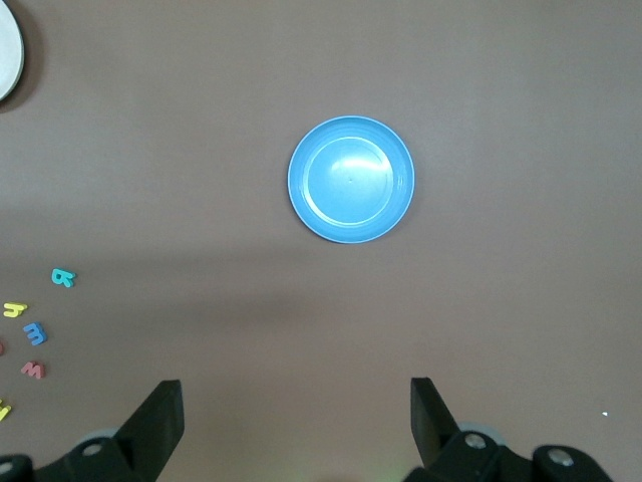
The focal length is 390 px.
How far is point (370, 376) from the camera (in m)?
0.672
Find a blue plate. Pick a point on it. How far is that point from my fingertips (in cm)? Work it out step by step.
Where the fingertips would meet: at (297, 384), depth: about 16.4 cm
Blue plate: at (351, 175), depth: about 62.2 cm
Forward = object depth - fingertip depth = 62.2 - 16.4 = 45.8 cm
Right of the fingertips: about 5.6 cm
Down from the fingertips: about -16.7 cm
Total distance = sqrt(forward^2 + right^2 + down^2) = sqrt(45.8^2 + 5.6^2 + (-16.7)^2) = 49.1 cm
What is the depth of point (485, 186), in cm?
62.3
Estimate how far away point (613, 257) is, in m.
0.634
